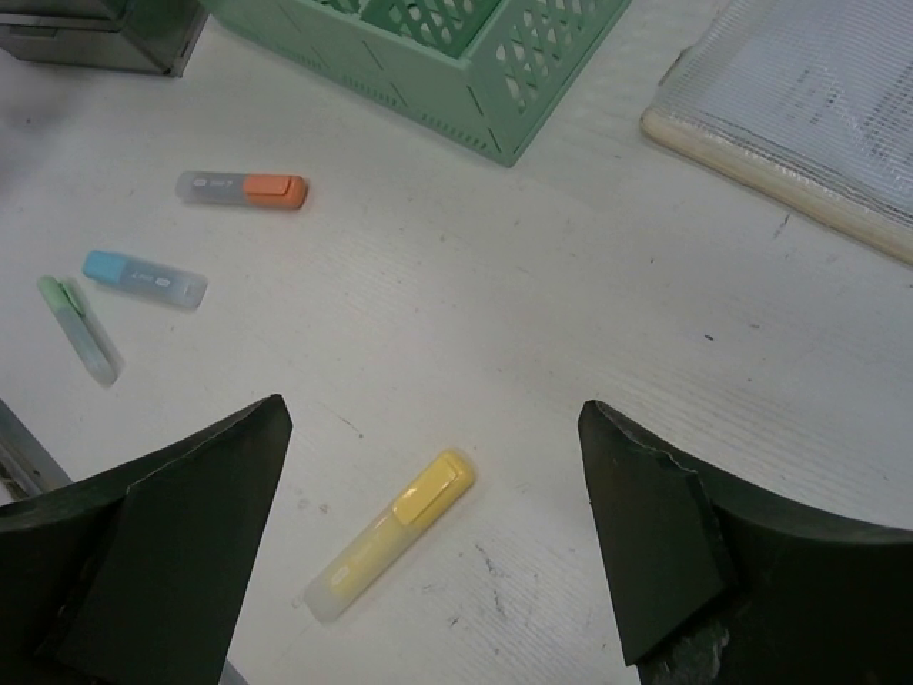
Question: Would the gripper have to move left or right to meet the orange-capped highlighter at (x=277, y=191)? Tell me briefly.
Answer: Should be left.

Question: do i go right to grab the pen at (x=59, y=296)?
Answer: no

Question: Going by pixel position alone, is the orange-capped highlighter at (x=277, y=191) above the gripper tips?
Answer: Yes.

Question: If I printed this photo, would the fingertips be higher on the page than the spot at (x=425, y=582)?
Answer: Yes.

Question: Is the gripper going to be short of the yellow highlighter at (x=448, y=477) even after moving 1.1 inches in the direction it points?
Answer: yes

